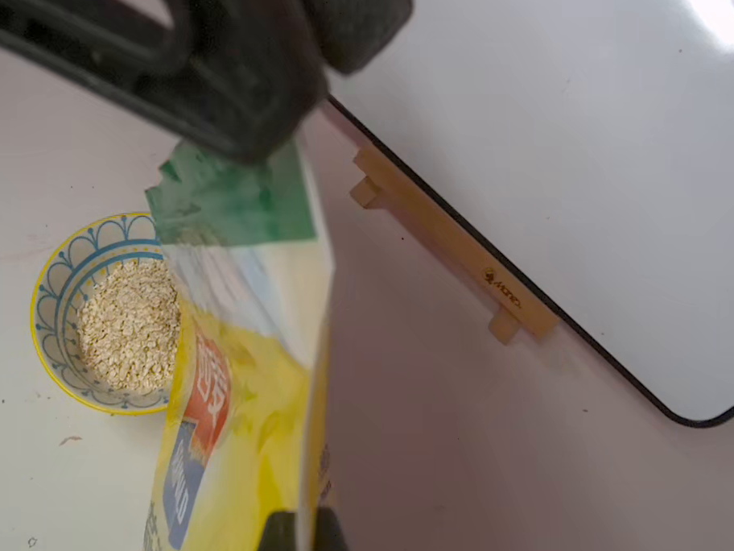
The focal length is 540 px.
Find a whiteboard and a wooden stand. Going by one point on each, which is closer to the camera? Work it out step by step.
Whiteboard: at (725, 76), depth: about 33.3 cm
Wooden stand: at (387, 190), depth: about 43.3 cm
Comparison: 33.3 < 43.3
Closer to the camera: whiteboard
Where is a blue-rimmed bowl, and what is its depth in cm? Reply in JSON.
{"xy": [119, 237], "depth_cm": 35.6}
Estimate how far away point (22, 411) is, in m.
0.328
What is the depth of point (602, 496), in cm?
40.1
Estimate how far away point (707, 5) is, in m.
0.329
